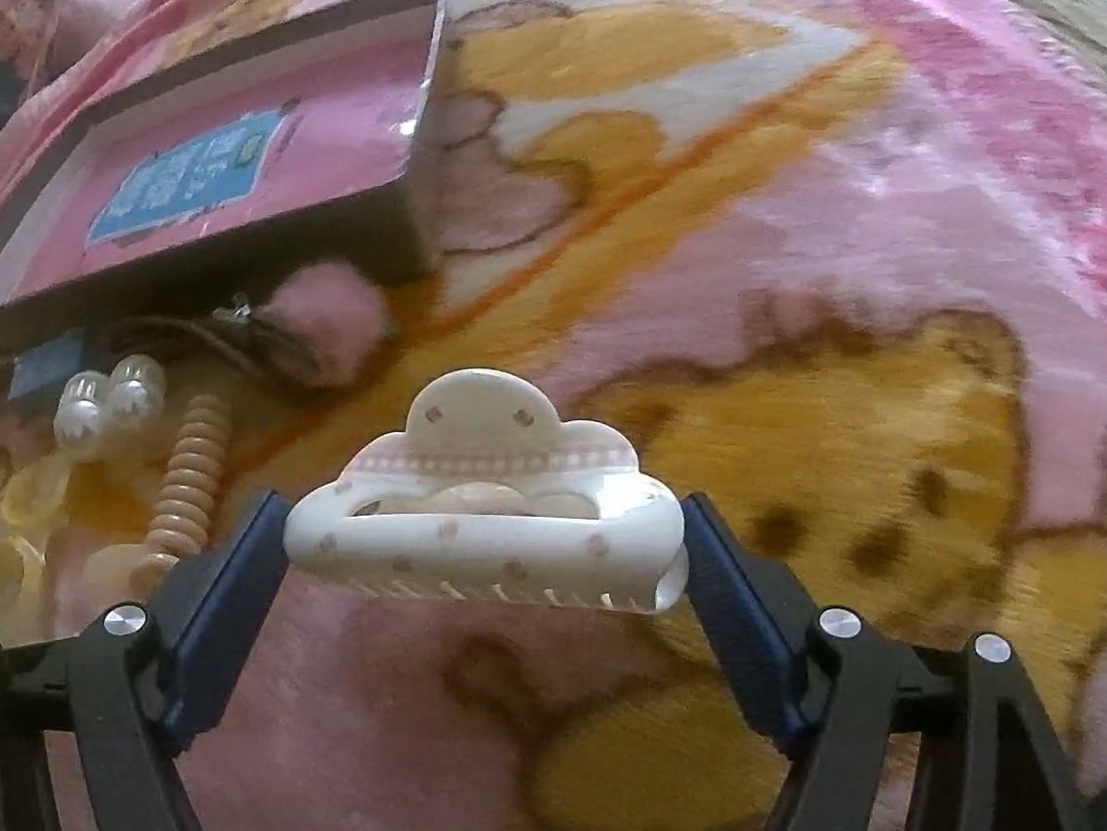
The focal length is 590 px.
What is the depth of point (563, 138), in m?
0.240
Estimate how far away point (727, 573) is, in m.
0.081
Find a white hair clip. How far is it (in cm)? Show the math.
Location: (495, 499)
Edges: (483, 600), (497, 371)
Size in the image = √((497 - 483)² + (600 - 371)²) = 229 px
True size ≈ 4.1 cm
Depth = focal length × true size / size in the image = 590 × 4.1 / 229 = 10.6 cm
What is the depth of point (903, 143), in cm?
20.1
